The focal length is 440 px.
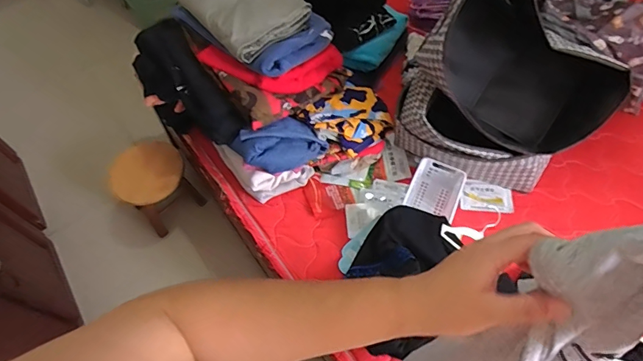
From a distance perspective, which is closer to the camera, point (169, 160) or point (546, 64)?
point (546, 64)

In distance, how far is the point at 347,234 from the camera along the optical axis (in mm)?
1179

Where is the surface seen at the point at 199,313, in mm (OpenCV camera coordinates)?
(-108, 118, 386)

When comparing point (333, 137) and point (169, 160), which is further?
point (169, 160)

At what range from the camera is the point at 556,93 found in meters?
1.099

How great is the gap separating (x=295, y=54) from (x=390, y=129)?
348mm

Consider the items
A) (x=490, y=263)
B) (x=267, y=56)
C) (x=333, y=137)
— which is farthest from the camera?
(x=333, y=137)

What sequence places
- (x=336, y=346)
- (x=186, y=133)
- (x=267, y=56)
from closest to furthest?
(x=336, y=346) < (x=267, y=56) < (x=186, y=133)

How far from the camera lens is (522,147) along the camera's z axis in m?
1.060

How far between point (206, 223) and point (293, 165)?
65.0 cm

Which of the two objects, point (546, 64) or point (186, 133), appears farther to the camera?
point (186, 133)

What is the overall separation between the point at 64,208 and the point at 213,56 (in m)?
1.061

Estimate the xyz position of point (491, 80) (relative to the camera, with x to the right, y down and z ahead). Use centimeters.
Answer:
(42.9, -25.5, 111.4)

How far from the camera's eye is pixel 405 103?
3.825 ft

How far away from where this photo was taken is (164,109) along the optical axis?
1.305 m

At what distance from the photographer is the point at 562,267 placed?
1.019ft

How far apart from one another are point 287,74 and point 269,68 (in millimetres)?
66

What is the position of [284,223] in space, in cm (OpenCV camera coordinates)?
(-10.2, 11.9, 120.6)

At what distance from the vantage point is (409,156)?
128.4 cm

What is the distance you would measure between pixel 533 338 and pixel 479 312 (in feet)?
0.186

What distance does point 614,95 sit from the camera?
39.82 inches

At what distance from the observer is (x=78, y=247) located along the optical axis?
166.5cm

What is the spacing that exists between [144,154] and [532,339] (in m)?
1.325
